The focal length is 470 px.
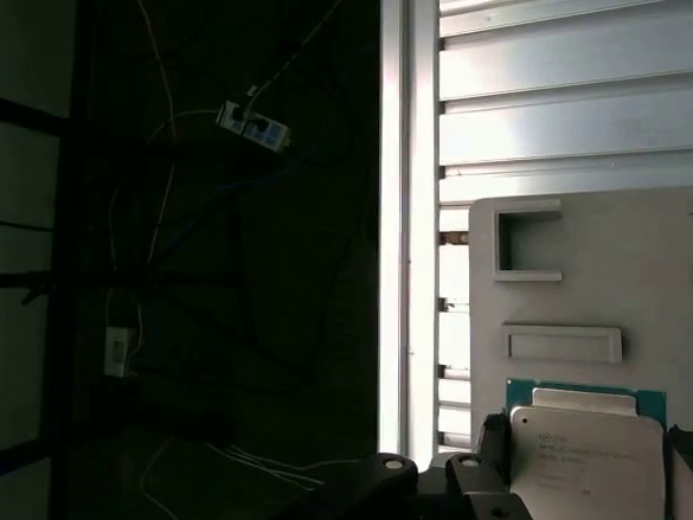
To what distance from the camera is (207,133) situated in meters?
1.254

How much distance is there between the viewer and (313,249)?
112.2cm

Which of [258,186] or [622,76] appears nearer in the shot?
[622,76]

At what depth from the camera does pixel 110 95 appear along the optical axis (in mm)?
1396

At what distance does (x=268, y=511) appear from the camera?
1148mm

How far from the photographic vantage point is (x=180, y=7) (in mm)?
1311

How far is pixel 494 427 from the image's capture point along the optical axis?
0.460 feet

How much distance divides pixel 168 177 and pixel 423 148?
1.177m

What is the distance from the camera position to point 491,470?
110 mm

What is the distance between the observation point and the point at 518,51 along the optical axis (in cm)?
24.3

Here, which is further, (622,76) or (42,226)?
(42,226)

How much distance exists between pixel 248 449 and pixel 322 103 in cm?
87.3

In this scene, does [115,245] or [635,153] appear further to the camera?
[115,245]

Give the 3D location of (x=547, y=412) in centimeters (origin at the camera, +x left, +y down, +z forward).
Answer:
(-6.0, 4.5, 13.8)

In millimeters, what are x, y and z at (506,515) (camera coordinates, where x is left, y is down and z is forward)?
(-31, 50, 91)

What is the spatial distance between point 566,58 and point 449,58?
0.061m

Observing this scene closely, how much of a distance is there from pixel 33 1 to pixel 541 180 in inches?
60.64

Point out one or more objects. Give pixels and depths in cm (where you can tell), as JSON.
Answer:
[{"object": "grey plastic tray", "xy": [603, 264]}, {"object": "cpu", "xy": [588, 443], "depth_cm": 13.2}]
